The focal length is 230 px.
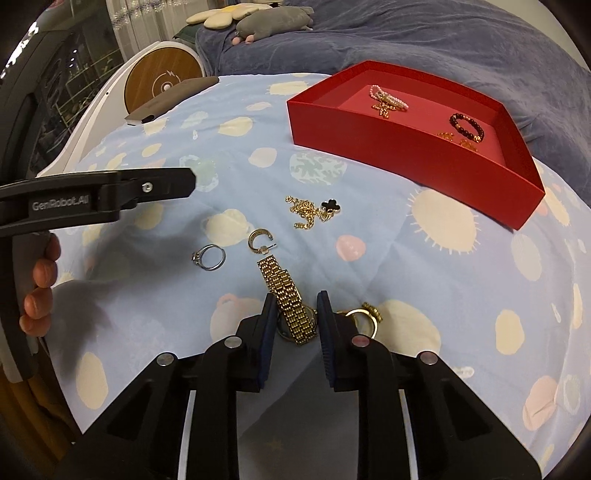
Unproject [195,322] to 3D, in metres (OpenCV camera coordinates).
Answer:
(-0.063, 0.052, 0.126)

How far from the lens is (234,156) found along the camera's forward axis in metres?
0.217

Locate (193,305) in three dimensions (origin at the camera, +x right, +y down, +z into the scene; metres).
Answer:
(-0.067, 0.043, 0.133)

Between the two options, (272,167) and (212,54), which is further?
(212,54)

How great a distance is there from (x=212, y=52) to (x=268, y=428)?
1382 millimetres

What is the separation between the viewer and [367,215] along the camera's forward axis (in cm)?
15.9

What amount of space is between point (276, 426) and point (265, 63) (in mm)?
1102

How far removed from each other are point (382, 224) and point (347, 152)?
78 millimetres

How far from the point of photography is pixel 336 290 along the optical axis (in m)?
0.130

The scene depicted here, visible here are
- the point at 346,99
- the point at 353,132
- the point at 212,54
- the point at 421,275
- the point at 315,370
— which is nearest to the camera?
the point at 315,370

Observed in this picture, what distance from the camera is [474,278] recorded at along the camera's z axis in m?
0.121

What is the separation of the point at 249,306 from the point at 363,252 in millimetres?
79

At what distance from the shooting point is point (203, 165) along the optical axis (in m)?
0.215

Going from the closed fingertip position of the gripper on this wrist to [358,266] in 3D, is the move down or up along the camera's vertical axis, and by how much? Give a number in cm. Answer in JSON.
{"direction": "up", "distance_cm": 2.0}

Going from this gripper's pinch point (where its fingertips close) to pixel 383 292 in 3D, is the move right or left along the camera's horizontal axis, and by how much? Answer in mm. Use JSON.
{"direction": "right", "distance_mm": 51}

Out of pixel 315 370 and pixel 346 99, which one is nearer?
pixel 315 370

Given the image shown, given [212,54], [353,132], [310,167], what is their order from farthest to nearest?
[212,54], [310,167], [353,132]

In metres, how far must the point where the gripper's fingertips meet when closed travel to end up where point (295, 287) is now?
0.010

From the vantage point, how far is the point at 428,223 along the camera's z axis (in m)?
0.149

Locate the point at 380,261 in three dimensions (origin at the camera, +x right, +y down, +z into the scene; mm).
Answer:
(54, 14, 138)

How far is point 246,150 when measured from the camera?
0.724 ft

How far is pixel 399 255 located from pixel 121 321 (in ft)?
0.683

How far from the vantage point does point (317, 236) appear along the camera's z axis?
15.3cm

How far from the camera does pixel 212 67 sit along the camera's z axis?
0.895 m

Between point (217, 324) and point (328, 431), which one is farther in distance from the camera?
point (217, 324)

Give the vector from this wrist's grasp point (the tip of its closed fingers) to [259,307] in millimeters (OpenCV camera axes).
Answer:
(-23, 4, 0)
